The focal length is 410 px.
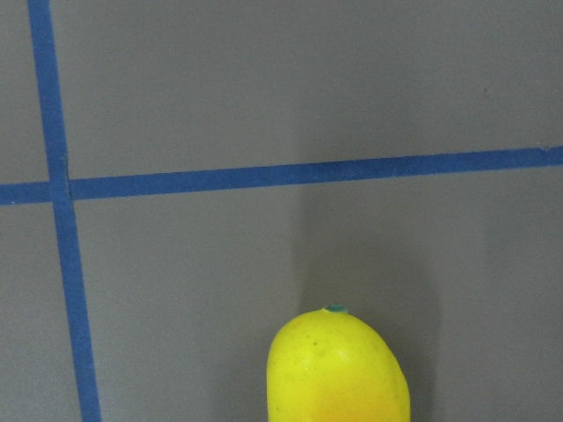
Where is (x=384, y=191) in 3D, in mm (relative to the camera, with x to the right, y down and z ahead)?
(50, -10, 200)

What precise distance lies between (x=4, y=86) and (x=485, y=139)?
22.7 centimetres

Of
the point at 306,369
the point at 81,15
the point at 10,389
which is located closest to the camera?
the point at 306,369

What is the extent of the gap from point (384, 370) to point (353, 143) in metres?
0.102

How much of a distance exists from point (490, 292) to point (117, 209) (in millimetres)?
190

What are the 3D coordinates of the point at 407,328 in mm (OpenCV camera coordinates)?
(64, 60, 209)

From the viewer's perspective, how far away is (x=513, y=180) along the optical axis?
0.202 metres

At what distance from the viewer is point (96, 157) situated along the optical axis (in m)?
0.193

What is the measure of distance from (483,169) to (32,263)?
22.4 cm

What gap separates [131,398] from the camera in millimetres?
208

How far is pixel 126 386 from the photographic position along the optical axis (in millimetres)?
207

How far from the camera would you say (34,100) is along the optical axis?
18.9 cm

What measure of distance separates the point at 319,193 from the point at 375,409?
0.316ft

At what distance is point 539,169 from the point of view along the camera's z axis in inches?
7.96

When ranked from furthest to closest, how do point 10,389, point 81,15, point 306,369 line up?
point 10,389 → point 81,15 → point 306,369

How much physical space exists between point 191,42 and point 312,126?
0.067 meters

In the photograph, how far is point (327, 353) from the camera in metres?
0.160

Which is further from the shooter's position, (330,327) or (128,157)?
(128,157)

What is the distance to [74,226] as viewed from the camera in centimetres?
19.7

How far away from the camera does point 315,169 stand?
198mm

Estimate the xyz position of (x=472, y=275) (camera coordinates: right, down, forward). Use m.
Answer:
(0.096, 0.033, 0.207)

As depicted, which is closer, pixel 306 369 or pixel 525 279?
pixel 306 369

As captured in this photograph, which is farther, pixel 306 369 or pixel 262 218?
pixel 262 218
